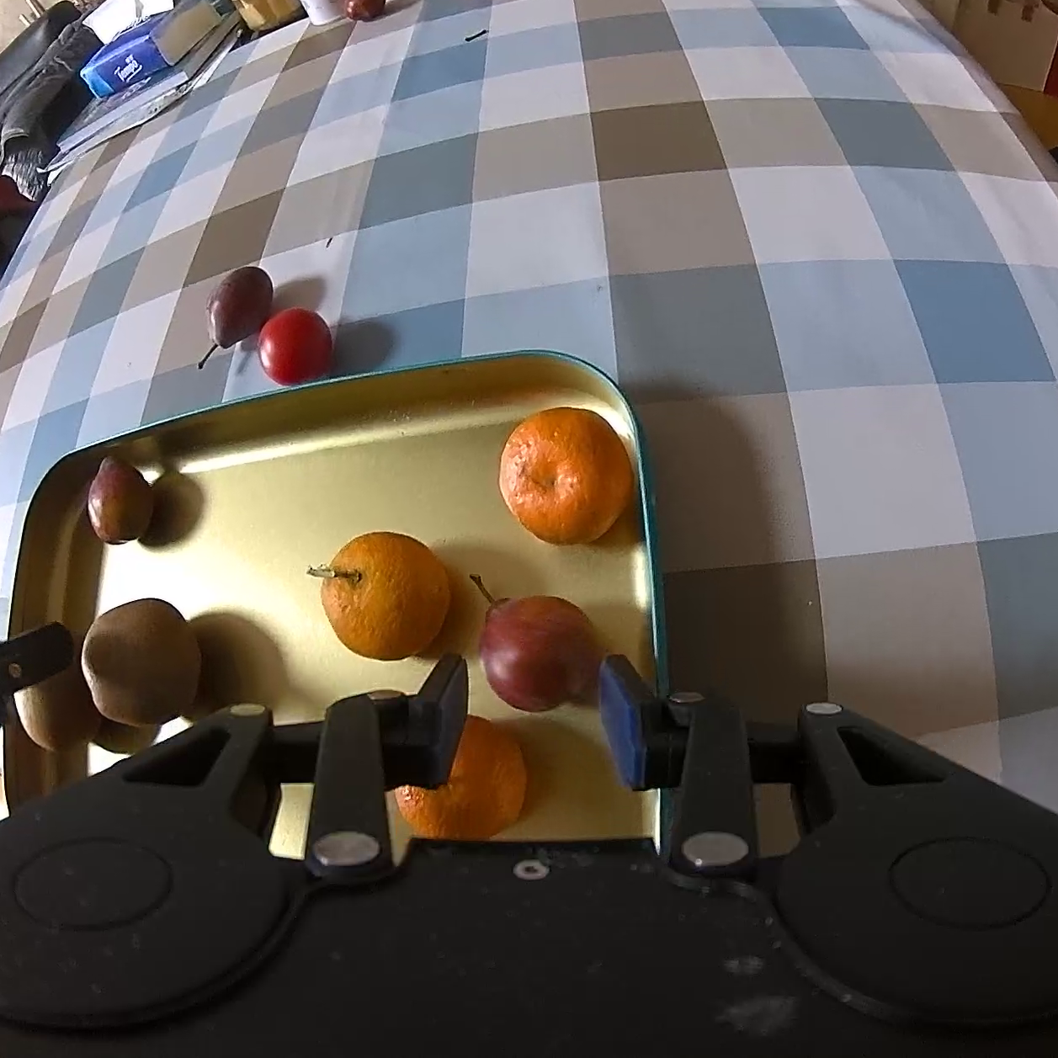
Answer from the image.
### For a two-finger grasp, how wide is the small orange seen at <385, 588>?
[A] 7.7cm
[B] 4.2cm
[B]

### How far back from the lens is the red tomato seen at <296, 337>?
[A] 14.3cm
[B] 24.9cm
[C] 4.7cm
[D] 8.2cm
[B]

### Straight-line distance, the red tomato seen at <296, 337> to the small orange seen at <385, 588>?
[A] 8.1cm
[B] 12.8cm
[B]

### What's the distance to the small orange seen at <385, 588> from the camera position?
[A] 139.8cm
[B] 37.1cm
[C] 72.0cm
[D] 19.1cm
[D]

